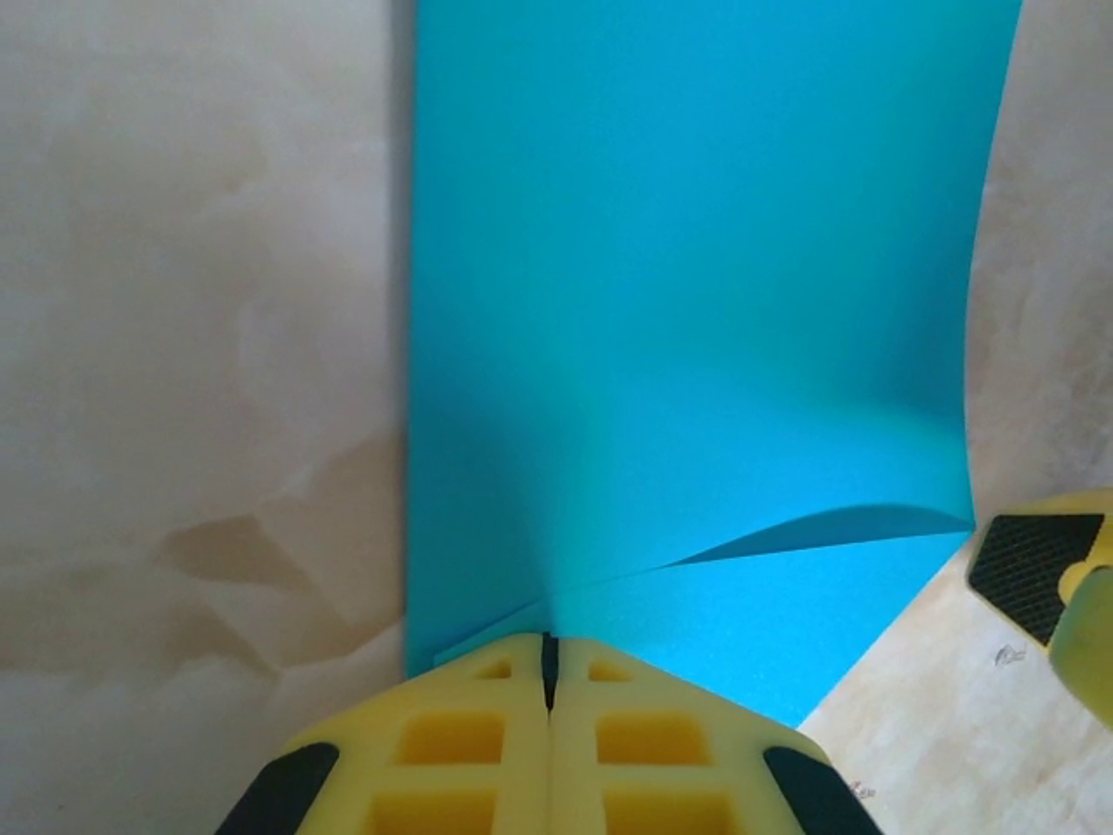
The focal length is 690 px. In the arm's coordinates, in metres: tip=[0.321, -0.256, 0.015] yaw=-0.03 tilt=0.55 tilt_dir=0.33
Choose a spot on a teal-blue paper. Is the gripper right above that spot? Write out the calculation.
Teal-blue paper: pixel (698, 213)
Going straight down, the gripper lands at: (542, 664)
Error right in the image ~ 0.021 m
Error up in the image ~ 0.061 m
Image right, in the arm's axes = (cos(yaw), sin(yaw)) = (cos(-0.03), sin(-0.03)) = (1.000, -0.030)
Image up, in the arm's axes = (-sin(yaw), cos(yaw)) = (0.030, 1.000)
Move = error right * image right + error up * image up = 0.021 * (1.000, -0.030) + 0.061 * (0.030, 1.000) = (0.023, 0.060) m
Target = tip + move = (0.321, -0.256) + (0.023, 0.060) = (0.344, -0.196) m
Length of the move = sqrt(0.023**2 + 0.060**2) = 0.064 m
Lined up (within 0.02 m)? 0.064 >= 0.02, so no
